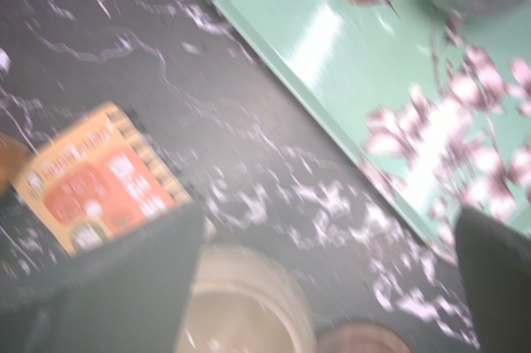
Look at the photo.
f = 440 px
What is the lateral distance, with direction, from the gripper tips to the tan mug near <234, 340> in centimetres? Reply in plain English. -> To be in line with the tan mug near <234, 340>, the fingertips should slide 6.2 cm to the left.
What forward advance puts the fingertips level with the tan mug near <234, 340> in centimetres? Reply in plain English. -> To be level with the tan mug near <234, 340>, the gripper must still advance 1.0 cm.
